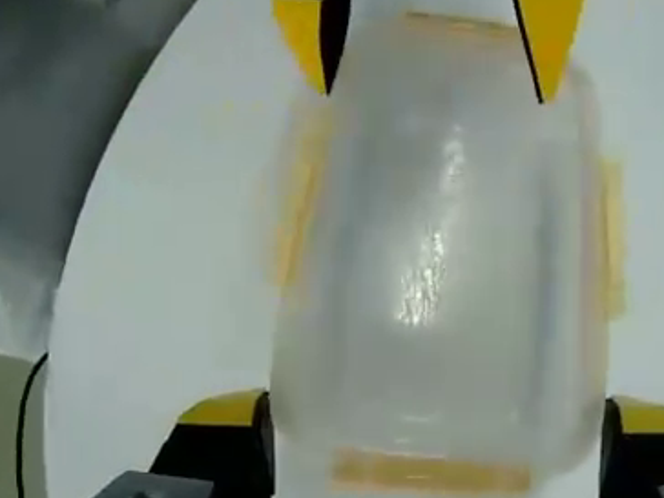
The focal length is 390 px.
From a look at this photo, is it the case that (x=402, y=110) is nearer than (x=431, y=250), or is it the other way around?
(x=431, y=250)

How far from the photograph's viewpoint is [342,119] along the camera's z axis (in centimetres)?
21.3

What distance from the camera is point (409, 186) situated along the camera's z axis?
0.616 feet

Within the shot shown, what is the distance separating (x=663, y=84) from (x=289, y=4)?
26.4 centimetres

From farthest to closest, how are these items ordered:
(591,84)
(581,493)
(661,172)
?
(591,84) → (661,172) → (581,493)

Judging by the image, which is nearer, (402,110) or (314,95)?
(402,110)

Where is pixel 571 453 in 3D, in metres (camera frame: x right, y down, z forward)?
(0.111, 0.106, 0.146)

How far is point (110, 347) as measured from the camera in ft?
0.696

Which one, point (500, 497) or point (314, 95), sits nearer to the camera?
point (500, 497)

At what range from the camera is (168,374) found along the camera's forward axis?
200 millimetres

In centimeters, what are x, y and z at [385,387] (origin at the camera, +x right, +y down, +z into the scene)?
(2.2, 6.1, 16.2)

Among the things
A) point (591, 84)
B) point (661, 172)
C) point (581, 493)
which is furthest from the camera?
point (591, 84)

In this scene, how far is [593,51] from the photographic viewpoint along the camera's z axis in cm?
20.2

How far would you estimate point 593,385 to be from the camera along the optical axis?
151 mm

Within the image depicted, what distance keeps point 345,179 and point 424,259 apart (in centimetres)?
6.1

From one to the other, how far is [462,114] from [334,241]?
0.098 meters

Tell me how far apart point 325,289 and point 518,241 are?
96 mm

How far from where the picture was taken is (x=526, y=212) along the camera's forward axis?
17.1 centimetres

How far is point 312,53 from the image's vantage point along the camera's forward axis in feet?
0.445

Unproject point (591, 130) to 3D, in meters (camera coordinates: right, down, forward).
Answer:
(0.154, -0.073, 0.187)

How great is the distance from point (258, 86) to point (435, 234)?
15.5cm

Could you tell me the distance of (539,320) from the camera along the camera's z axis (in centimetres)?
15.6

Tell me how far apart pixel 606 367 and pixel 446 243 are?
0.108 metres
